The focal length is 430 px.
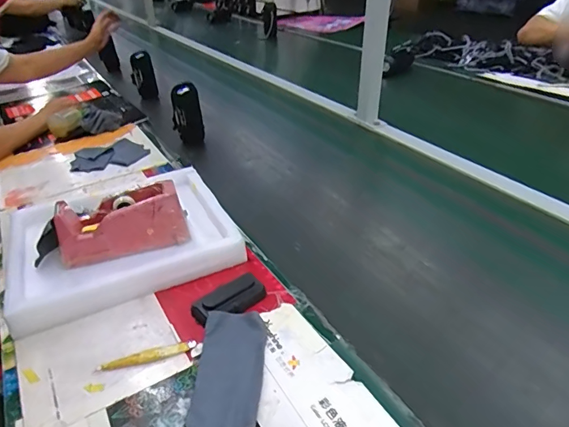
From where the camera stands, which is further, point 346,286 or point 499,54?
point 499,54

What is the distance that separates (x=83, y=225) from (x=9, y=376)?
0.245 meters

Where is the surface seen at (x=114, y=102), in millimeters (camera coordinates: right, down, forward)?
(-561, -365, 1371)

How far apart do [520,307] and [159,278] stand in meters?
0.972

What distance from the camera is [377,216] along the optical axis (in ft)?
4.530

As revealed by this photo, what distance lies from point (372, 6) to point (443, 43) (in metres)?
0.797

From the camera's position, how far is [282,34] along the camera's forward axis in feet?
7.652

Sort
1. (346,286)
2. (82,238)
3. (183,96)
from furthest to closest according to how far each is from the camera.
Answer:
(346,286), (183,96), (82,238)

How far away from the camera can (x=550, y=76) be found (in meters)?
1.473

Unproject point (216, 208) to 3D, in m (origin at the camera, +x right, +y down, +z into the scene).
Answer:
(-0.118, -0.008, 0.733)

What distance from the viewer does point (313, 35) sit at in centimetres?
256.3

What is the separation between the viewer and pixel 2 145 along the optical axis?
3.617 feet

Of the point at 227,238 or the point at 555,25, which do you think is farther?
the point at 555,25

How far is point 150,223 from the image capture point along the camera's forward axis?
2.198ft

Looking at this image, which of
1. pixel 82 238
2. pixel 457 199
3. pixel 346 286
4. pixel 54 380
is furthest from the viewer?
pixel 346 286

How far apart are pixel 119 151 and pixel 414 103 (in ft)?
3.483

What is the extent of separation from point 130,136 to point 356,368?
88.5cm

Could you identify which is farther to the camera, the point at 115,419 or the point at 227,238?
the point at 227,238

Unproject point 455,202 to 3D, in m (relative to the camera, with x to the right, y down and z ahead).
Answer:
(0.470, -0.030, 1.231)

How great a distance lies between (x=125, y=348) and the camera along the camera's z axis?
21.86 inches

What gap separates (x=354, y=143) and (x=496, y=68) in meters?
0.648

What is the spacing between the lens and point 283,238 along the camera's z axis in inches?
55.72

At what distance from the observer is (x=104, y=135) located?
1190 mm
